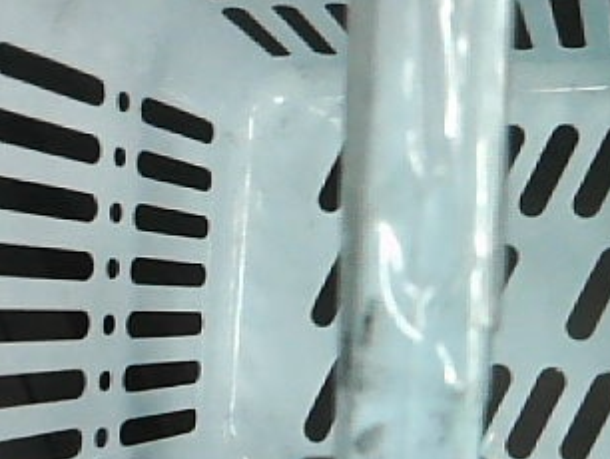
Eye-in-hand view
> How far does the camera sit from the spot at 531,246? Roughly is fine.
322 mm
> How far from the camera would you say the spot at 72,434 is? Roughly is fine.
296 mm
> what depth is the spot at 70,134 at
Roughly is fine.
289 mm
